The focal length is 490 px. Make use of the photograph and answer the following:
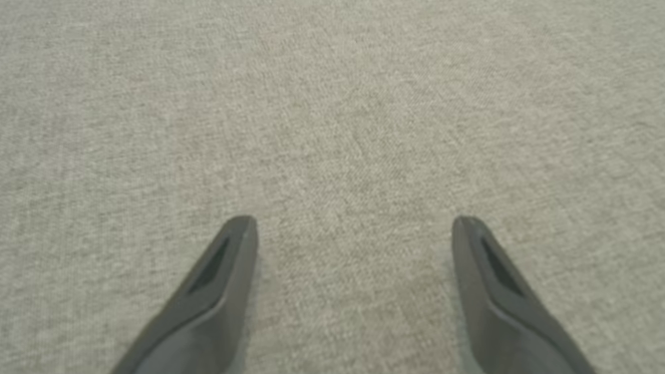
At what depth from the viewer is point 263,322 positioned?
97mm

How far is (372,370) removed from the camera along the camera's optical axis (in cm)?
9.0

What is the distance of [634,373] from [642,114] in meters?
0.091

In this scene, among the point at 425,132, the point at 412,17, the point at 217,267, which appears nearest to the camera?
the point at 217,267

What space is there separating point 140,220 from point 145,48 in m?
0.088

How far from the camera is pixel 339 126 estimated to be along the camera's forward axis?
143mm

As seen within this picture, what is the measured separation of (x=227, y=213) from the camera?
11.8 centimetres

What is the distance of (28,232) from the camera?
0.371ft

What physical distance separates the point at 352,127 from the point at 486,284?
72 millimetres

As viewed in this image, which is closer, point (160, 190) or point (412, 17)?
point (160, 190)

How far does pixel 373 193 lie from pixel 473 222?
0.031m

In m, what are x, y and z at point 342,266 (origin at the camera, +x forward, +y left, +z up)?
(0.107, -0.002, -0.018)

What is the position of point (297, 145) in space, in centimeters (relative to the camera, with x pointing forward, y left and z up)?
(13.7, 1.0, 1.2)

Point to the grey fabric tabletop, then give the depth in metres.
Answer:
[1,110], 0.149 metres

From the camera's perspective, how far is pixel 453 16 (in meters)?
0.198

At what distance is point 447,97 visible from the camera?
15.4 centimetres

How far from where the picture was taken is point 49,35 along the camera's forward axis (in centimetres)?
18.8

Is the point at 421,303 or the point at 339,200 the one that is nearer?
the point at 421,303
